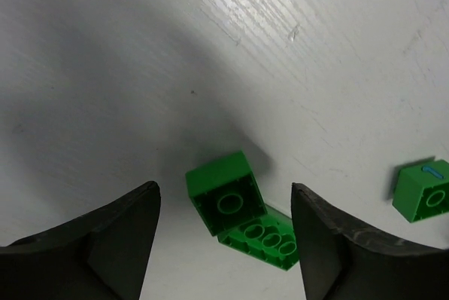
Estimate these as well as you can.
Input: Nudge the small green brick at pixel (429, 187) a little leftward in the picture: are the green square brick at pixel (224, 194) and the small green brick at pixel (429, 187) then closer together or further apart?
Output: closer together
Input: If a robot misplaced the green square brick at pixel (224, 194) onto the small green brick at pixel (429, 187)'s location, which direction in the image fixes it, right or left?
Output: left
